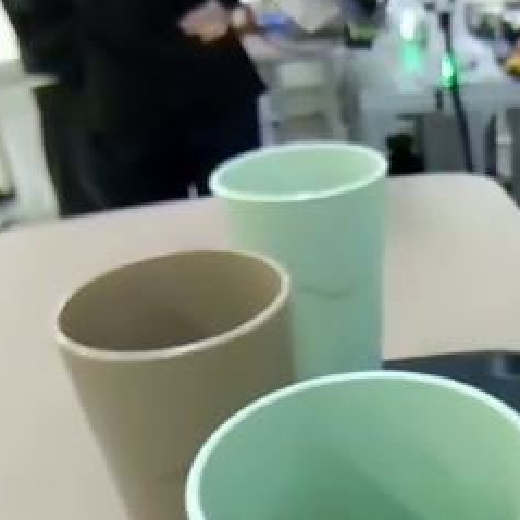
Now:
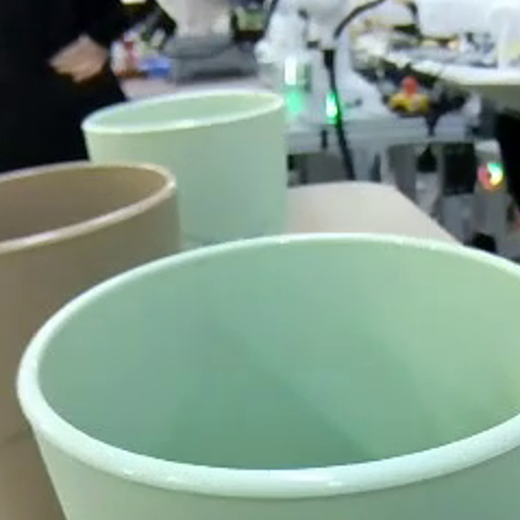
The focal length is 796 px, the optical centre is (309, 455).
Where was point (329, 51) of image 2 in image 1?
[445, 14]
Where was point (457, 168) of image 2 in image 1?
out of view
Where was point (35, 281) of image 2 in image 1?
[184, 378]
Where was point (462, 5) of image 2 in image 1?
out of view
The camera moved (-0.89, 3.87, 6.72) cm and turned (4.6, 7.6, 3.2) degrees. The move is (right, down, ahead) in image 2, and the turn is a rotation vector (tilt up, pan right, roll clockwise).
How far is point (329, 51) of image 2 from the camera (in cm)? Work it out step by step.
Same point in image 1: (445, 14)
Lens distortion: too large to triangulate
Depth by eye ≈ 184.3 cm
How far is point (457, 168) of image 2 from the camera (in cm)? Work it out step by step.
Same point in image 1: out of view, so can't triangulate
Depth by eye ≈ 217.8 cm
